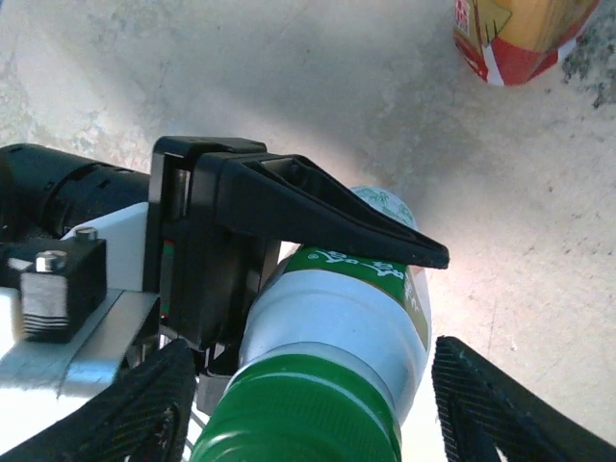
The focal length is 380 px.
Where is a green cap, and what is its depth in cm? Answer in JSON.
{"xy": [302, 408], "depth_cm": 6.6}
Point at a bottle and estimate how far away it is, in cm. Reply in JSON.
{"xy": [323, 385], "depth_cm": 7.1}
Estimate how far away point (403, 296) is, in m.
0.111
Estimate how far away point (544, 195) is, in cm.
25.2
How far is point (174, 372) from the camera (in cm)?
8.3
